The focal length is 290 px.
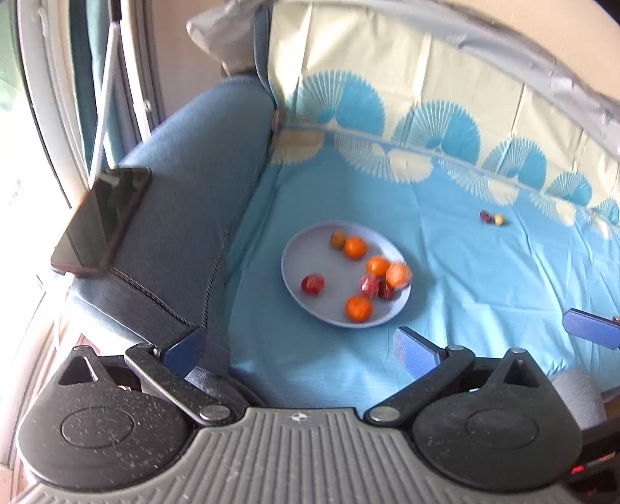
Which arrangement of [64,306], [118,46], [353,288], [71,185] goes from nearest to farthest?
[64,306] → [353,288] → [118,46] → [71,185]

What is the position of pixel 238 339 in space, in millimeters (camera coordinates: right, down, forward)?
(-79, 99, 338)

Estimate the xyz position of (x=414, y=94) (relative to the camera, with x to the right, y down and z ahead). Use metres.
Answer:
(0.283, -0.418, 0.606)

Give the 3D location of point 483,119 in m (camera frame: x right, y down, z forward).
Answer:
(0.496, -0.382, 0.610)

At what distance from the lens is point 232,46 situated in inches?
22.86

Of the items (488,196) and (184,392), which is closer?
(184,392)

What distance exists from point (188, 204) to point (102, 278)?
0.479ft

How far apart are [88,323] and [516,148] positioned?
1023 millimetres

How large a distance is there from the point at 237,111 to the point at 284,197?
0.659 feet

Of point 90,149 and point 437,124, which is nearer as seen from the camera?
point 437,124

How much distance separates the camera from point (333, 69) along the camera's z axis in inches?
23.20

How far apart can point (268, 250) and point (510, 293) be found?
445mm

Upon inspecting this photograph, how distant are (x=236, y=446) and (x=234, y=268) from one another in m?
0.377

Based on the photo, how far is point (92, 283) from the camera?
0.686ft

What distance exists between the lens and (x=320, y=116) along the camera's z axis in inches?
26.01

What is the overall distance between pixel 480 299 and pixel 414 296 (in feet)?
0.428

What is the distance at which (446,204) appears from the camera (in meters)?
0.586

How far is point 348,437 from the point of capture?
0.052 meters

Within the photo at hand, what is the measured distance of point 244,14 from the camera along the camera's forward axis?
50.6 cm

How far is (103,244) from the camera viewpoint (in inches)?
8.98

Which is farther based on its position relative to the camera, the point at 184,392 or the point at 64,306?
the point at 64,306

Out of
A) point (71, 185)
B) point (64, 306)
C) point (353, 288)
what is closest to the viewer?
point (64, 306)

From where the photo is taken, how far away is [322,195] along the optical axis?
564 millimetres
